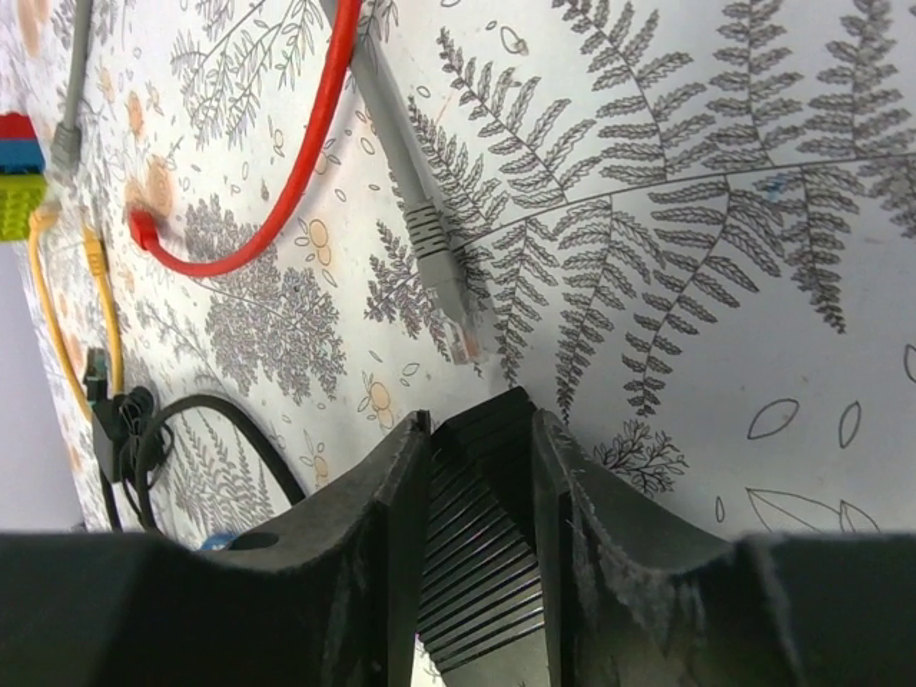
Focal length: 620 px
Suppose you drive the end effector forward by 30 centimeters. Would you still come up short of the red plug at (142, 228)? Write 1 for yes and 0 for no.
0
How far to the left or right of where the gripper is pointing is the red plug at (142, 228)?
left by 16.6 centimeters
